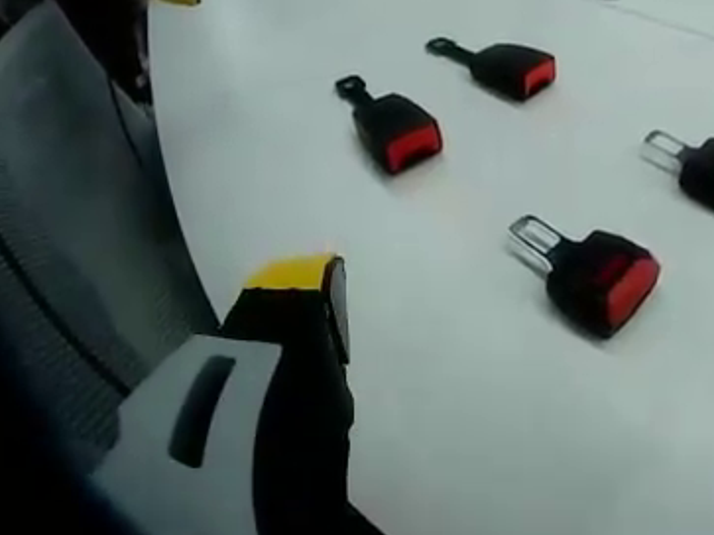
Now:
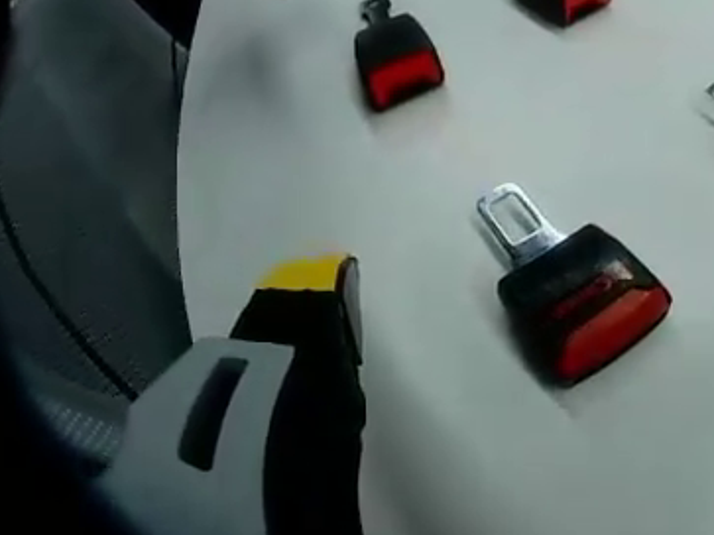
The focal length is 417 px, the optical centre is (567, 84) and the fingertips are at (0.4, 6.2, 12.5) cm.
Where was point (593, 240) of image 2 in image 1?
[602, 239]
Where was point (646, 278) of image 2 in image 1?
[642, 254]
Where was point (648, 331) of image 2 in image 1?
[649, 292]
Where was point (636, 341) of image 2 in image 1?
[643, 299]
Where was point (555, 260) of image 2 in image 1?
[581, 255]
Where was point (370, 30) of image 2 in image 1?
[365, 109]
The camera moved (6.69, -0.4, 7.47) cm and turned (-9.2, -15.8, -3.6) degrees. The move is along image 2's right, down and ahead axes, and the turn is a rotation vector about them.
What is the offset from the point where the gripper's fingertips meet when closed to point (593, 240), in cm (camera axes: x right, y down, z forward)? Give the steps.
In image 1: (602, 239)
Lens distortion: small
Corrected for the turn = (602, 239) rotated by (9.2, 15.8, 3.6) degrees = (711, 178)
Shift in x = 711 − 593 = 118 px
Pixels from centre = 711 − 567 = 144 px
Depth = (focal length × move right − pixels from centre × move ahead) ÷ shift = (417 × 6.69 − 144 × 7.47) ÷ 118 = (2789.73 − 1075.68) ÷ 118 = 1714.05 ÷ 118 = 14.5 cm
Right of the camera ≈ 0.9 cm
Down from the camera ≈ 5.8 cm
Offset = (right, down, depth) − fingertips = (0.9, 5.8, 14.5) − (0.4, 6.2, 12.5) = (0.5, -0.4, 2.0) cm
Between the fingers? no
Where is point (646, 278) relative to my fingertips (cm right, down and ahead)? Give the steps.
In image 1: (642, 254)
Lens distortion: noticeable, but triangulation still works here
Corrected for the turn = (642, 254) rotated by (9.2, 15.8, 3.6) degrees = (753, 199)
Shift in x = 753 − 646 = 107 px
Pixels from centre = 753 − 567 = 186 px
Depth = (focal length × move right − pixels from centre × move ahead) ÷ shift = (417 × 6.69 − 186 × 7.47) ÷ 107 = (2789.73 − 1389.42) ÷ 107 = 1400.31 ÷ 107 = 13.1 cm
Right of the camera ≈ 2.7 cm
Down from the camera ≈ 6.7 cm
Offset = (right, down, depth) − fingertips = (2.7, 6.7, 13.1) − (0.4, 6.2, 12.5) = (2.3, 0.5, 0.6) cm
Between the fingers? maybe
